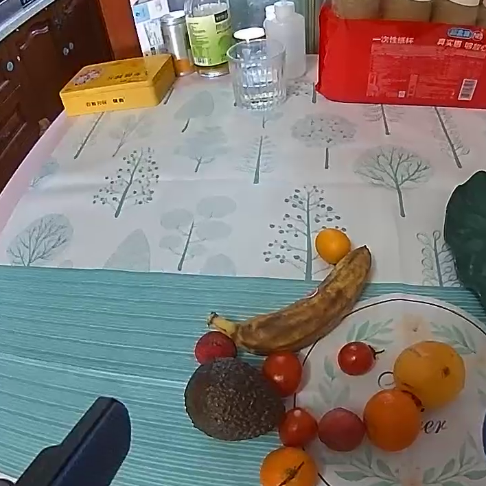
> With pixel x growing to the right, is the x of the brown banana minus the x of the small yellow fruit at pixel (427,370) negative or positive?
Negative.
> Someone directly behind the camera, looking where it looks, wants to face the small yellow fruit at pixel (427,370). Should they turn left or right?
Right.
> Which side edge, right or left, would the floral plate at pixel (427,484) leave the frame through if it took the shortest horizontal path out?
Right.
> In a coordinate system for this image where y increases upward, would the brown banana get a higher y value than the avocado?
Yes.
